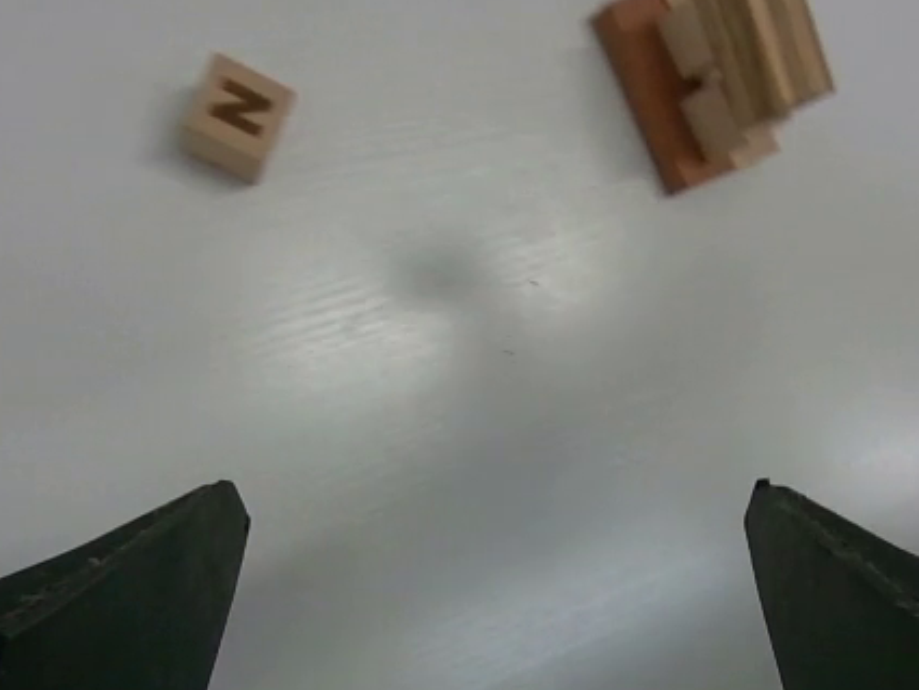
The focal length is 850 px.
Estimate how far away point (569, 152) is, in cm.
37.7
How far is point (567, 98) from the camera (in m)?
0.38
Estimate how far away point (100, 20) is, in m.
0.30
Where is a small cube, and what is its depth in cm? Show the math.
Pixel: (241, 107)
Edge pixels: (214, 162), (256, 72)
Span in pixels = sqrt((256 - 214)^2 + (162 - 72)^2) = 99 px
Real span: about 3.5 cm
Distance from the camera = focal length * real span / span in pixels = 850 * 3.5 / 99 = 30.1 cm
